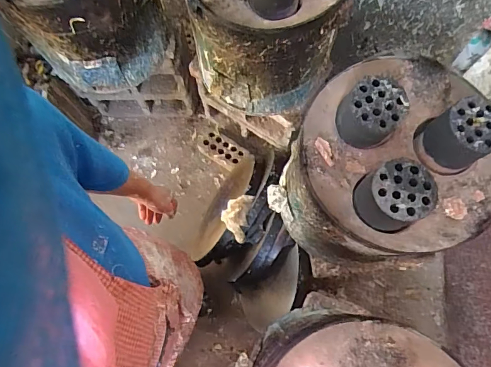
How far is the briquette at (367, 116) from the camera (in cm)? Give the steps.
Opposite edges: (392, 80), (347, 144)
Physical size: about 13.6 cm
Size in the image = sqrt((392 - 347)^2 + (144 - 80)^2) = 78 px
Focal length: about 390 px
Depth = focal length * physical size / size in the image = 390 * 13.6 / 78 = 68.0 cm
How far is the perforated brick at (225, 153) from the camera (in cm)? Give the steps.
Opposite edges: (198, 135), (253, 157)
Physical size: about 22.9 cm
Size in the image = sqrt((253 - 198)^2 + (157 - 135)^2) = 59 px
Depth = focal length * physical size / size in the image = 390 * 22.9 / 59 = 151.4 cm
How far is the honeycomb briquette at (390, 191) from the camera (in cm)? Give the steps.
Opposite edges: (359, 218), (430, 174)
Physical size: about 13.7 cm
Size in the image = sqrt((430 - 359)^2 + (218 - 174)^2) = 84 px
Depth = focal length * physical size / size in the image = 390 * 13.7 / 84 = 63.6 cm
